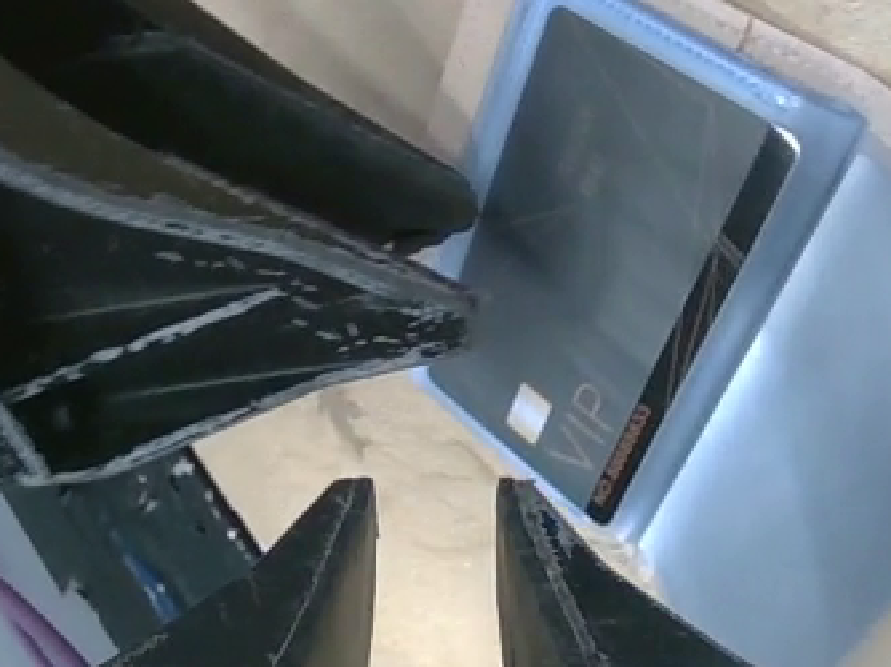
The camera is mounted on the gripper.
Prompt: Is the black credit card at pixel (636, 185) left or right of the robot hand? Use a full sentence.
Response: The black credit card at pixel (636, 185) lies to the gripper's right.

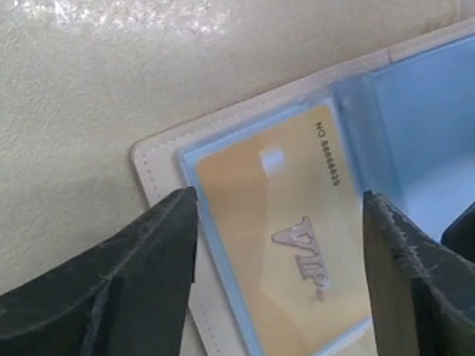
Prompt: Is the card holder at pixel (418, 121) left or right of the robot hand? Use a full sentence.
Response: The card holder at pixel (418, 121) lies to the gripper's right.

